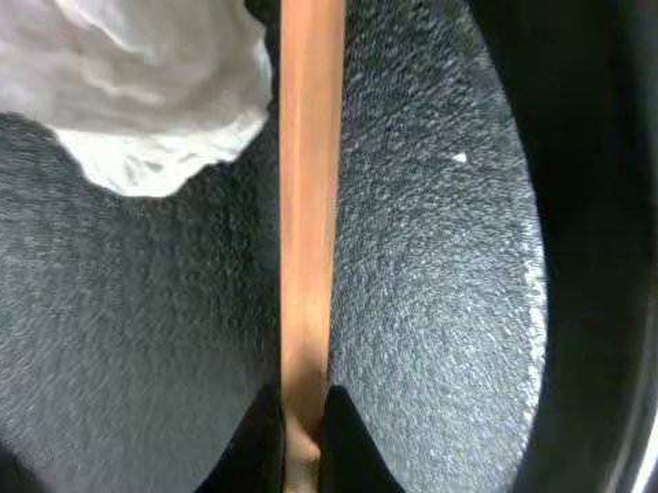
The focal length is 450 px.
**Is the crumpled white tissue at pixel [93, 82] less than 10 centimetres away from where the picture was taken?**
Yes

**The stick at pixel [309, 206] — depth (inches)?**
Depth: 3.0 inches.

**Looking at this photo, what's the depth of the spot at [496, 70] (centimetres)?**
The spot at [496, 70] sits about 7.8 centimetres away.

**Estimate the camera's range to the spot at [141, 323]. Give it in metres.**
Somewhere near 0.095 metres.

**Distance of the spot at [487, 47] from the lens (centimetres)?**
Approximately 7.7 centimetres.

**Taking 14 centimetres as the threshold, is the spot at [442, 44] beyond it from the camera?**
No

